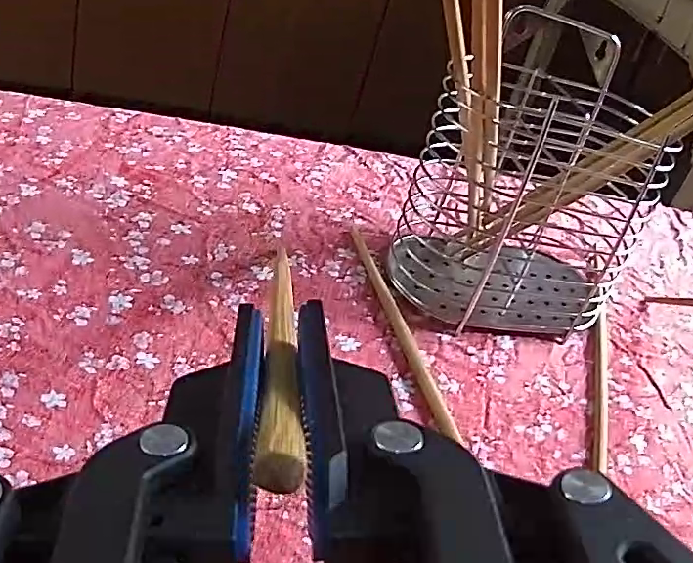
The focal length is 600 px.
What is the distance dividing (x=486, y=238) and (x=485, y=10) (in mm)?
166

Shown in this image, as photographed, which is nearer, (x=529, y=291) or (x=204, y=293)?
(x=204, y=293)

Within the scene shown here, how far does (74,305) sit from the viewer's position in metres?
0.27

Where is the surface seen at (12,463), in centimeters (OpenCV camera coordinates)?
(-12.5, 7.6, 20.1)

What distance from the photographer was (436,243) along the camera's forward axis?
1.251 ft

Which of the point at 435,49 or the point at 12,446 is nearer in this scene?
the point at 12,446

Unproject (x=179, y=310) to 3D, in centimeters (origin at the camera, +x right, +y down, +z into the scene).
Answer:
(-8.0, 1.5, 28.5)

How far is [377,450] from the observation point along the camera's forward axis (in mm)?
77

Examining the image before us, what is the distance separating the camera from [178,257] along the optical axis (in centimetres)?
31.1

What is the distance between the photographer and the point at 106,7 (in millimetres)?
1252

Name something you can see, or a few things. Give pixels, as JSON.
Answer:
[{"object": "wire holder", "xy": [530, 210]}]

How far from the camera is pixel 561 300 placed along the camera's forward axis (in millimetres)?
371

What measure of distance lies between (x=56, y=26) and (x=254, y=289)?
1316 mm

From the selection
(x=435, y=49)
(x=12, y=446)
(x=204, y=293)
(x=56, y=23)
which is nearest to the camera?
(x=12, y=446)

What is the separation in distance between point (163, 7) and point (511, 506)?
4.761ft

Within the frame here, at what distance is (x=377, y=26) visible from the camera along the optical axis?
1386 mm

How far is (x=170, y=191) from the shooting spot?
0.35 m

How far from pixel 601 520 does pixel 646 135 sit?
30.6 cm
